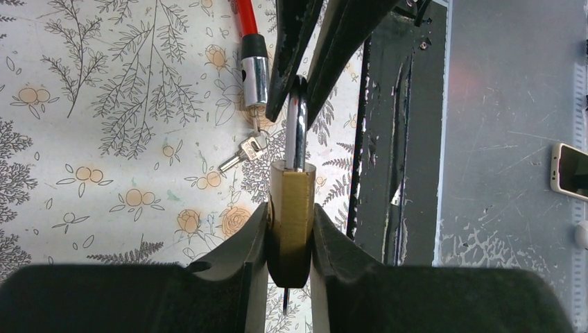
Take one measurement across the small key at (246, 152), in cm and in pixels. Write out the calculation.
Actual size ≈ 5.0 cm
Edge pixels: (221, 172), (265, 138)
Size in the image = √((265 − 221)² + (172 − 138)²) = 56 px
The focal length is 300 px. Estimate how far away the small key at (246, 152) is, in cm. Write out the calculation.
Distance = focal length × actual size ÷ size in the image = 300 × 5.0 ÷ 56 = 26.8 cm
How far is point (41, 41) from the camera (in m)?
0.203
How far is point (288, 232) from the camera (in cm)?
10.0
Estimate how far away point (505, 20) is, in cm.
44.8
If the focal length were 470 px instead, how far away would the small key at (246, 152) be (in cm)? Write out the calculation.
Distance = focal length × actual size ÷ size in the image = 470 × 5.0 ÷ 56 = 42.0 cm
